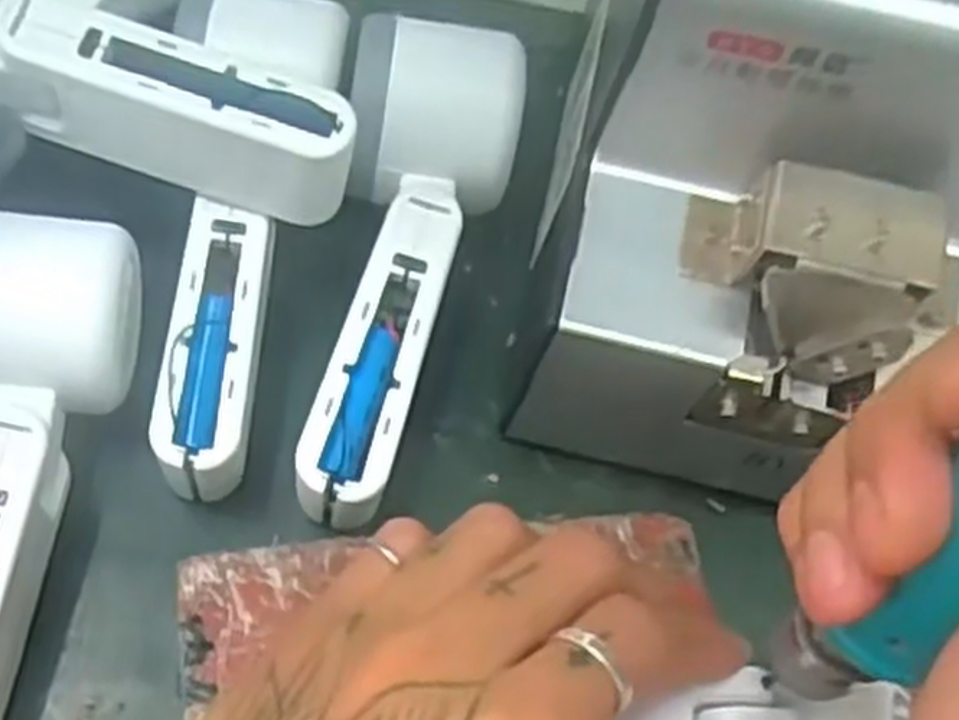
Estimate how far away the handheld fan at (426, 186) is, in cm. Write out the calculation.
Edges: (440, 22), (361, 528)
Actual size: about 16.1 cm
Apparent size = sqrt((440 - 361)^2 + (528 - 22)^2) = 512 px
Focal length: about 1130 px
Depth = focal length * actual size / apparent size = 1130 * 16.1 / 512 = 35.5 cm
